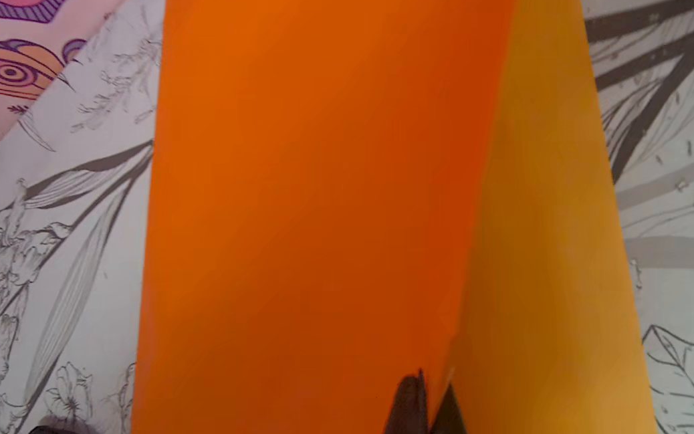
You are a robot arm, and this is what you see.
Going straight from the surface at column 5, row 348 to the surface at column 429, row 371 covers 0.367m.
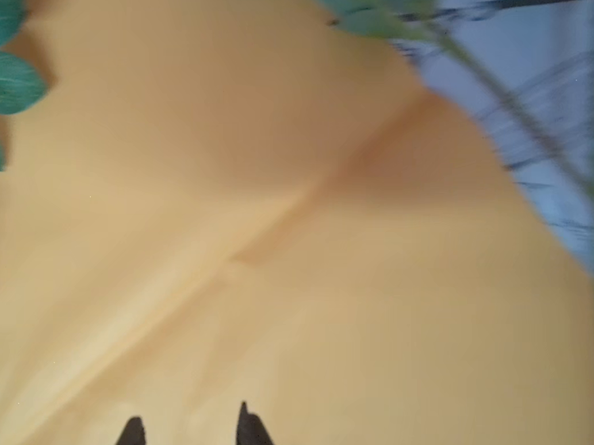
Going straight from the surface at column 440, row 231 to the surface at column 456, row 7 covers 0.102m.
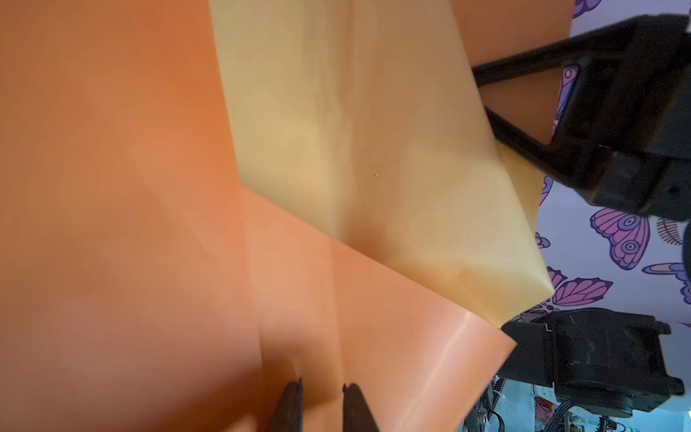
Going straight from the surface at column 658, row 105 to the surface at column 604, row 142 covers 0.020m.
